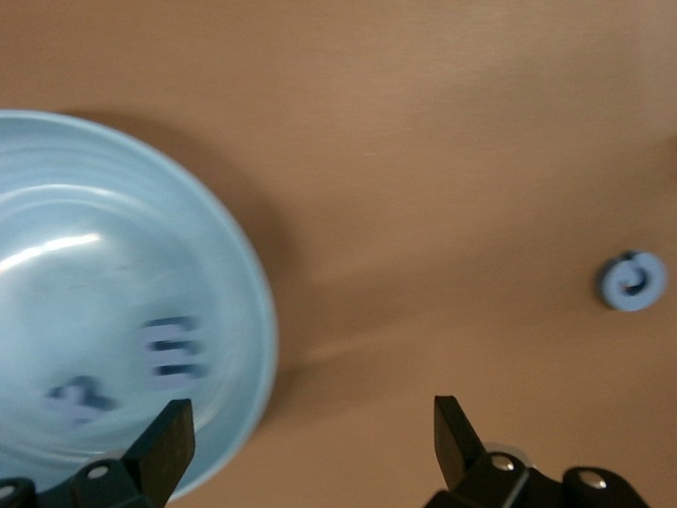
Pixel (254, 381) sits 19.8 centimeters from the camera.
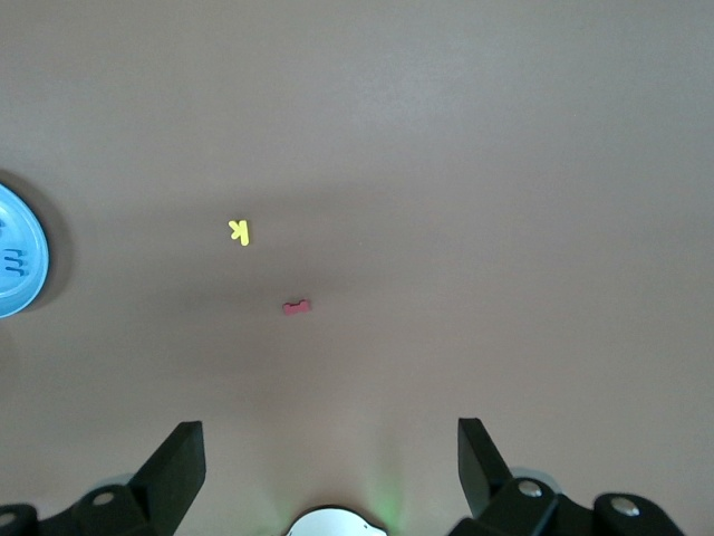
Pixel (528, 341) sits 63.4 centimeters from the camera.
